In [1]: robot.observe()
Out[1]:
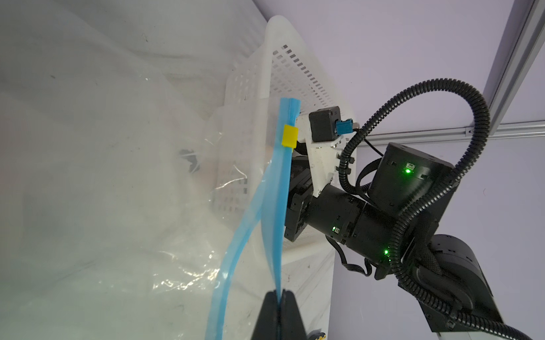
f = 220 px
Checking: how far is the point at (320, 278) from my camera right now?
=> Its depth is about 60.6 cm.
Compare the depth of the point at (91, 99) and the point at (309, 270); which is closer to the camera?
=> Looks like the point at (91, 99).
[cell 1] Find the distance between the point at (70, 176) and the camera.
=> That's 18.9 cm.
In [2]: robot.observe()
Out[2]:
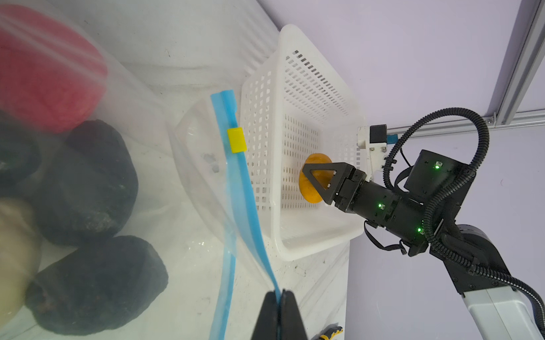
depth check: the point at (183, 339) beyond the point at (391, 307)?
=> No
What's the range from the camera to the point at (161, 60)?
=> It's about 25.4 cm away.
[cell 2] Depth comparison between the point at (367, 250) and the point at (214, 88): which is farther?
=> It's the point at (367, 250).
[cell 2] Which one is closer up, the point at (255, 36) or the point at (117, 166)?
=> The point at (117, 166) is closer to the camera.
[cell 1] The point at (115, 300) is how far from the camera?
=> It's roughly 21.3 cm from the lens.
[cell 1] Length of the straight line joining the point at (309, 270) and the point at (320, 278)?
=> Around 8.7 cm, point to point.
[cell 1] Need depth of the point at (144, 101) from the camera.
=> About 23.8 cm from the camera.
